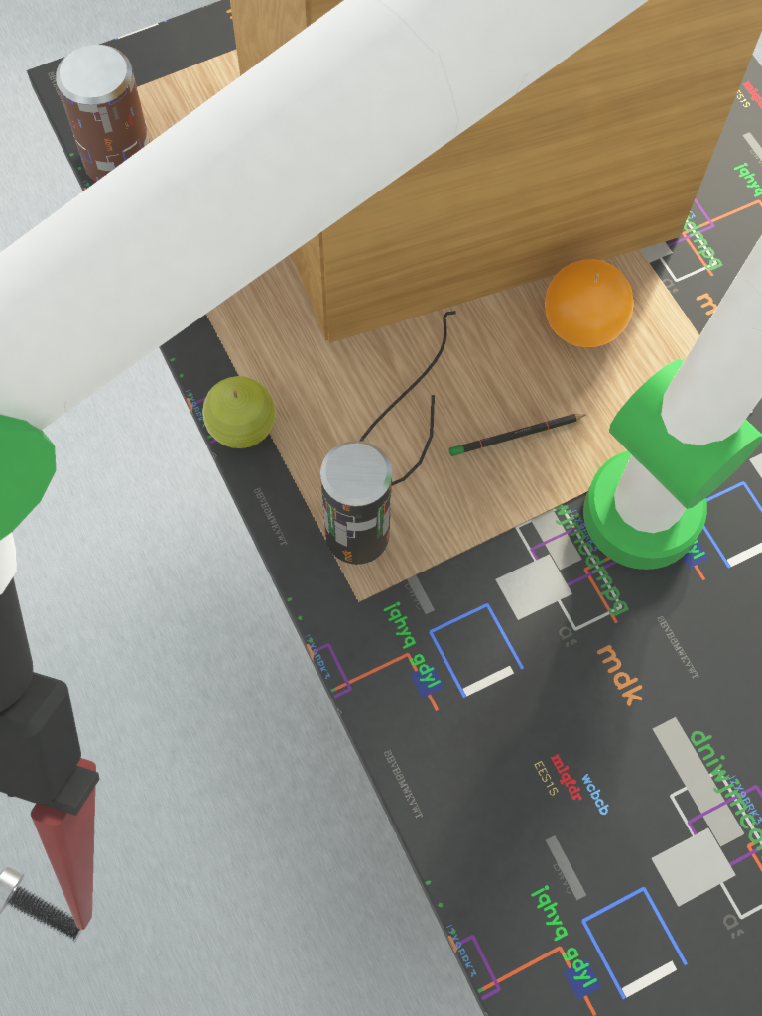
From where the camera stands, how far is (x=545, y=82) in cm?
88.2

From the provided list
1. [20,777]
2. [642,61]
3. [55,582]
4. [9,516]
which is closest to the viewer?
[9,516]

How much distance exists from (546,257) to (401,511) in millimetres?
268

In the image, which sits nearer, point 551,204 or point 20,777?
point 20,777

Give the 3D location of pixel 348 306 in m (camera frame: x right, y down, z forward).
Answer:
(-0.028, -0.173, 1.062)

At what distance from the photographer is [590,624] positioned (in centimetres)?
101.1

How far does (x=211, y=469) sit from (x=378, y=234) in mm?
1012

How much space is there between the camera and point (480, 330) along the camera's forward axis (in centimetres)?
111.4

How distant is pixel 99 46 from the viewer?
107.9 centimetres

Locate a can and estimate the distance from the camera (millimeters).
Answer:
(101, 107), 1065 millimeters

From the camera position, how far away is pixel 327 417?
1.079 m

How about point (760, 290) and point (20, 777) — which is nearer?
point (20, 777)

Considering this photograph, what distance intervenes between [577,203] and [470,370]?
169 mm

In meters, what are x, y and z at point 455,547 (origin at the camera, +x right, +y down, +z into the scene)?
(0.063, 0.033, 1.034)

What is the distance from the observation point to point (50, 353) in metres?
0.409

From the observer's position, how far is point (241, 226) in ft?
1.316

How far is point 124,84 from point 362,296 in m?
0.276

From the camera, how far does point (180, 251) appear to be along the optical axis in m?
0.401
